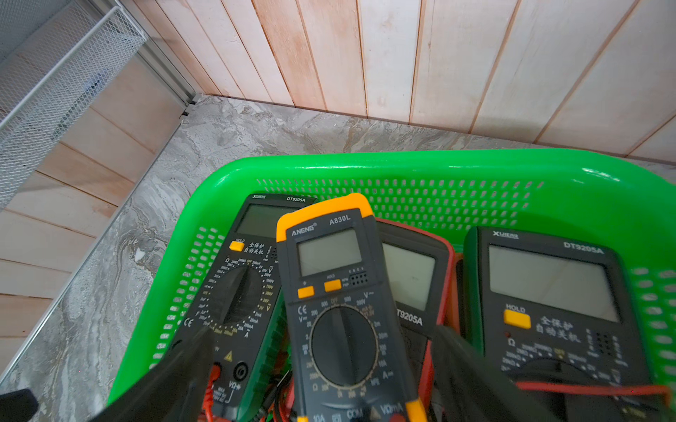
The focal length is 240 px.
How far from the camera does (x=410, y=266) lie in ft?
0.551

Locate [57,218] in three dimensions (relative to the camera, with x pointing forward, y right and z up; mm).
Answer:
(396, -447, -17)

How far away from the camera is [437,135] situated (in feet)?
1.006

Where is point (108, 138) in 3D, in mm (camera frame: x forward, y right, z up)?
(420, -383, 116)

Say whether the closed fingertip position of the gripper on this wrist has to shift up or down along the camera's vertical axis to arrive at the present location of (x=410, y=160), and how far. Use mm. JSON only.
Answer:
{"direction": "up", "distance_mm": 87}

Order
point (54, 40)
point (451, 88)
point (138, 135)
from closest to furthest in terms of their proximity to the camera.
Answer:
1. point (451, 88)
2. point (54, 40)
3. point (138, 135)

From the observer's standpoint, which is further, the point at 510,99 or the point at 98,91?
the point at 98,91

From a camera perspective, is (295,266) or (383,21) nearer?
(295,266)

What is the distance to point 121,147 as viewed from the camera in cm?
44.2

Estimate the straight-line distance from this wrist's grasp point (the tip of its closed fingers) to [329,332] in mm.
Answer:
37

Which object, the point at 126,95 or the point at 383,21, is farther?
the point at 126,95

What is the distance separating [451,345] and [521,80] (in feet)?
0.938

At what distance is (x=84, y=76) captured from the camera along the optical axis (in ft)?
1.084

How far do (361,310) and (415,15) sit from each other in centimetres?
27.8

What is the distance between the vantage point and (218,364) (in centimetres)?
15.8

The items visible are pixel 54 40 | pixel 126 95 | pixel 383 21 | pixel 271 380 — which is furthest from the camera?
pixel 126 95

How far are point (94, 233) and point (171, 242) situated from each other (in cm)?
36.0

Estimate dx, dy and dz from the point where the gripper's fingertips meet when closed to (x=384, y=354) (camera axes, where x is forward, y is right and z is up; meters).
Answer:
(0.025, 0.030, -0.019)

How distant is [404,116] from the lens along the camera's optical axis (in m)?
0.345

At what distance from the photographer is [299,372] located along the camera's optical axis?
127 mm

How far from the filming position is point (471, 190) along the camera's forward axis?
0.186 meters

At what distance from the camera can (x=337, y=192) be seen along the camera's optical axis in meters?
0.228

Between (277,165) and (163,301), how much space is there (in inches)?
5.92

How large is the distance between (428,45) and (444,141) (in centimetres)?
10.4

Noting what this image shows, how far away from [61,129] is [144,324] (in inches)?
12.13

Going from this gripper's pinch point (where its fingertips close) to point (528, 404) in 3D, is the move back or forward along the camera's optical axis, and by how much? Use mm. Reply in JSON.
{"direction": "back", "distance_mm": 34}

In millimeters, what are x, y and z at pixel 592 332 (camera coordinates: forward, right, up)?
(130, 148, -64)
